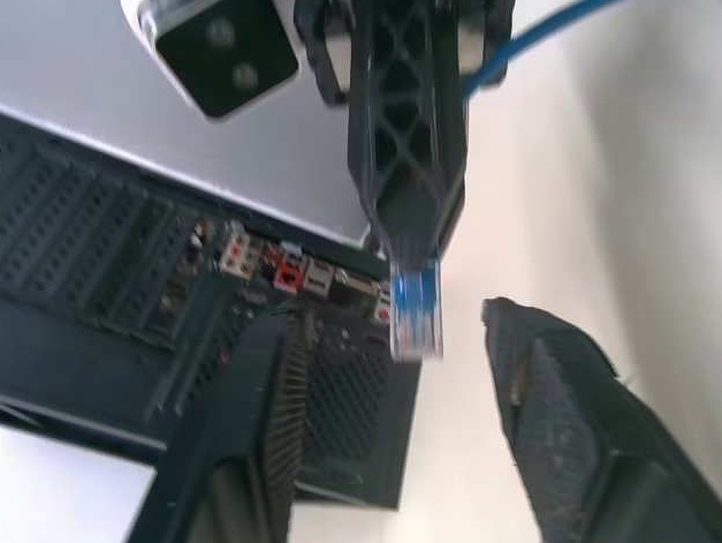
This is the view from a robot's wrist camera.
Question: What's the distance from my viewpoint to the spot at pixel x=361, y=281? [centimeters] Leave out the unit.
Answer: 36.1

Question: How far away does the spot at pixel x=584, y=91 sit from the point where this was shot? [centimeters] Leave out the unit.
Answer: 25.4

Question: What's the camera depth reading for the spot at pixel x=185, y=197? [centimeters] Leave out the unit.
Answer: 37.5

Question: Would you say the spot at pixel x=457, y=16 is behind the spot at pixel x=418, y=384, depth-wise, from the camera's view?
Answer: no

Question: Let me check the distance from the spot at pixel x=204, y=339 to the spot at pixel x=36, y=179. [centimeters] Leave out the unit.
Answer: 19.4

